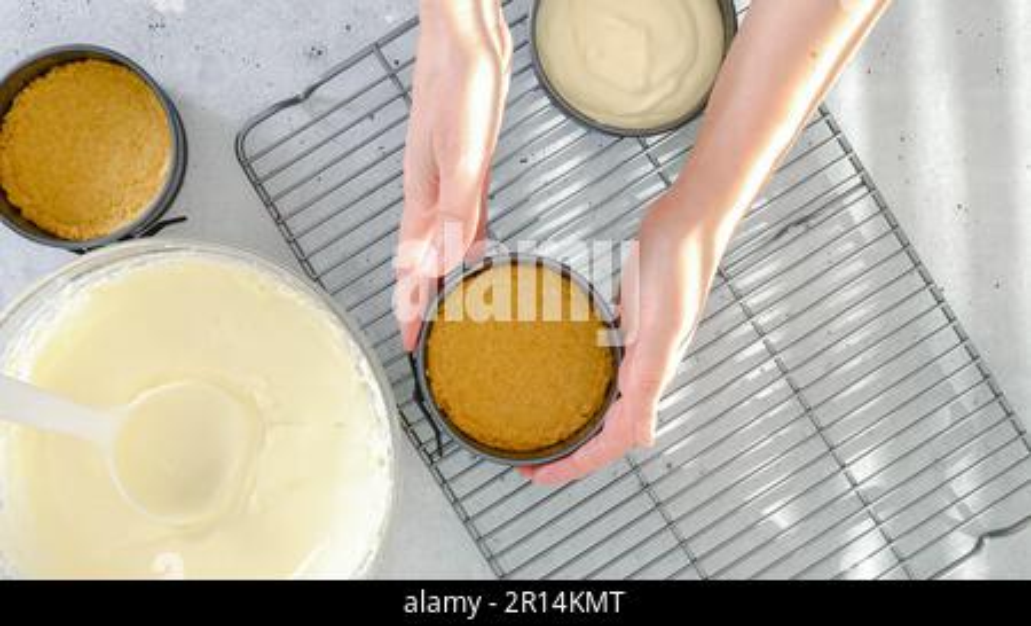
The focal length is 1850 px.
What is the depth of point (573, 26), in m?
1.031
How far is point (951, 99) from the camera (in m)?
1.070
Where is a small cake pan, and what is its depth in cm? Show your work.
Location: (452, 427)
Opposite edges: (479, 455), (555, 262)
Size in the image = sqrt((555 - 479)^2 + (455 - 262)^2) = 207 px
Real size ≈ 11.1 cm
Depth = focal length * real size / size in the image = 1850 * 11.1 / 207 = 99.2 cm
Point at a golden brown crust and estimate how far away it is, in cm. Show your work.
Location: (518, 358)
Opposite edges: (445, 299), (589, 418)
Size in the image = sqrt((589 - 445)^2 + (418 - 299)^2) = 187 px
Real size ≈ 10.0 cm
Depth = focal length * real size / size in the image = 1850 * 10.0 / 187 = 98.9 cm
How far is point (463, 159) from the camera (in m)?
0.891
